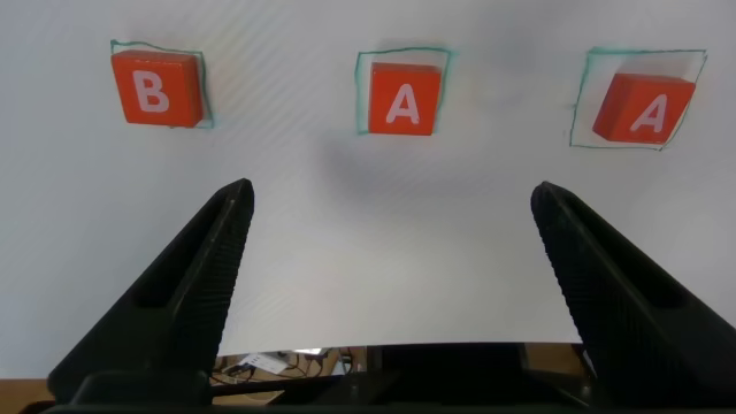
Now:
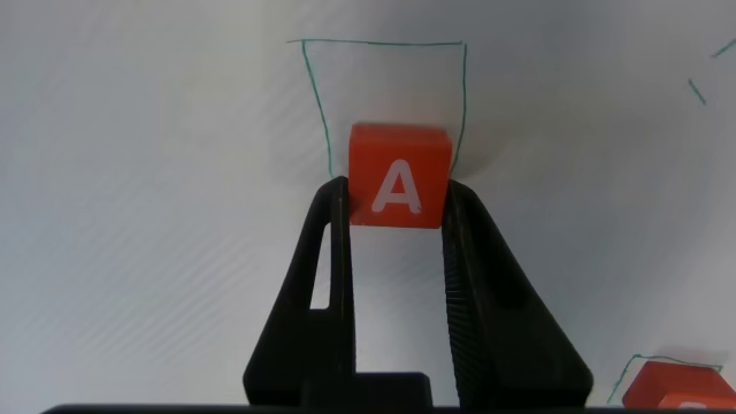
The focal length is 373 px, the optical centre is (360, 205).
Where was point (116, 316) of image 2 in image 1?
out of view
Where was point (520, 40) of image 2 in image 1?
out of view
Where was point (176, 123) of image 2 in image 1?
out of view
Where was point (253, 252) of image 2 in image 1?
out of view
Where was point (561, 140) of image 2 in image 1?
out of view
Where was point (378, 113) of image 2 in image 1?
out of view
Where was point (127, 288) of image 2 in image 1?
out of view
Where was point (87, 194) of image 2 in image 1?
out of view
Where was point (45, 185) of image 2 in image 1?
out of view
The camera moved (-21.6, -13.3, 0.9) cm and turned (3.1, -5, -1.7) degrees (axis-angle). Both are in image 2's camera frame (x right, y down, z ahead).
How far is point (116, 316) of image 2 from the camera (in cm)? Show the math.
In image 1: out of view, so can't triangulate
Estimated depth ≈ 17.3 cm
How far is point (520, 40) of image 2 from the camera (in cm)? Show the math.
In image 1: out of view, so can't triangulate
Estimated depth ≈ 10.7 cm
